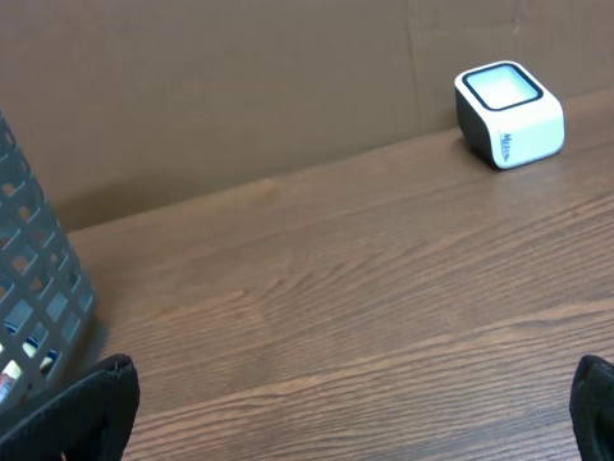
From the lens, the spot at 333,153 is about 631mm away.
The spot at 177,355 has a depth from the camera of 368mm.
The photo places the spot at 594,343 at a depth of 254mm.
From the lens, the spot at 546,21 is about 529mm away.
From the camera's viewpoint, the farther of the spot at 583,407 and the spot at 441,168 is the spot at 441,168.
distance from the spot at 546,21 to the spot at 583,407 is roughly 614mm
